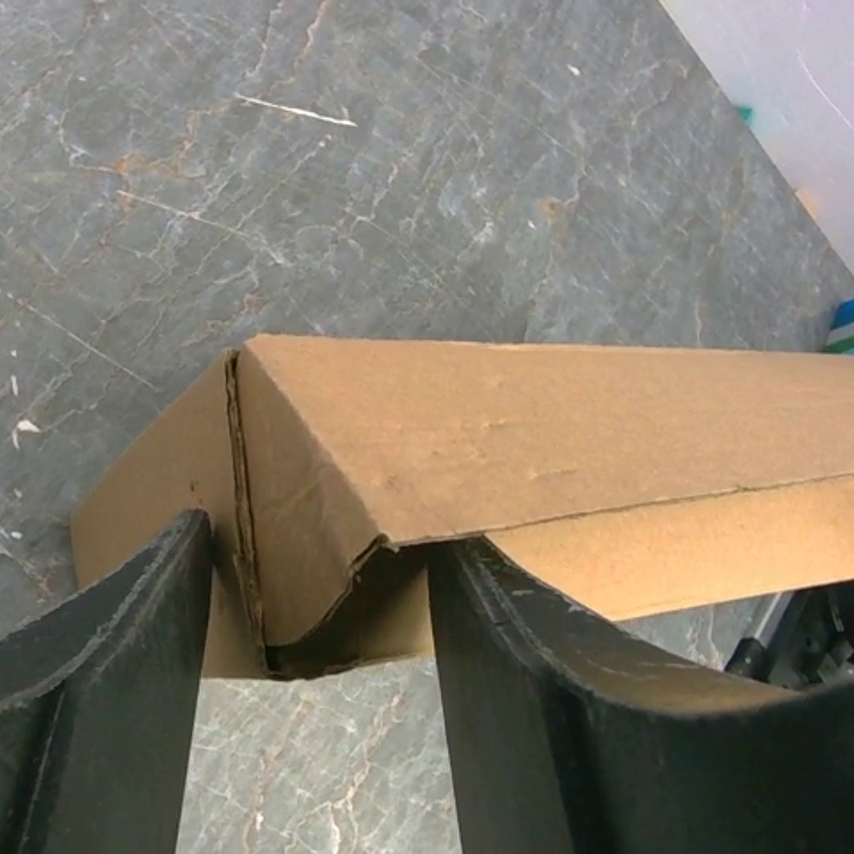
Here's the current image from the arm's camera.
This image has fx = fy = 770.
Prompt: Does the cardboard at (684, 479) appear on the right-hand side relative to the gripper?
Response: yes

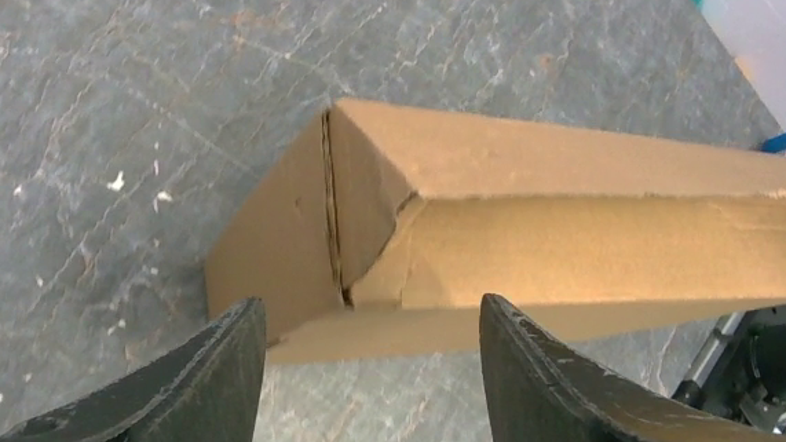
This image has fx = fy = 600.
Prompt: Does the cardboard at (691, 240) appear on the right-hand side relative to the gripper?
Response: yes

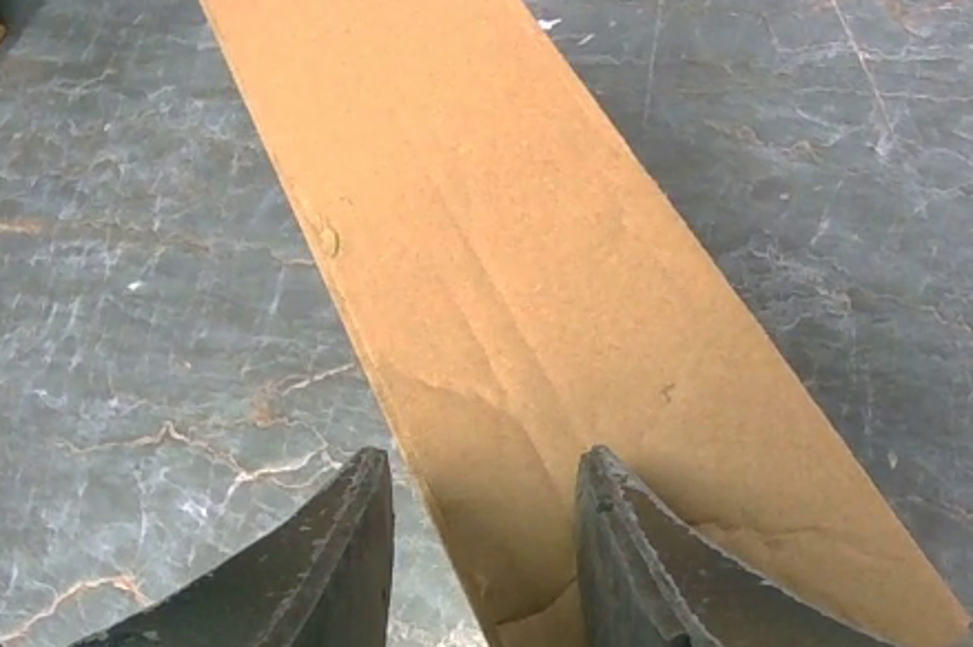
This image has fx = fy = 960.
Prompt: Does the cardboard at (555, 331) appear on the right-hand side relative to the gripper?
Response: yes

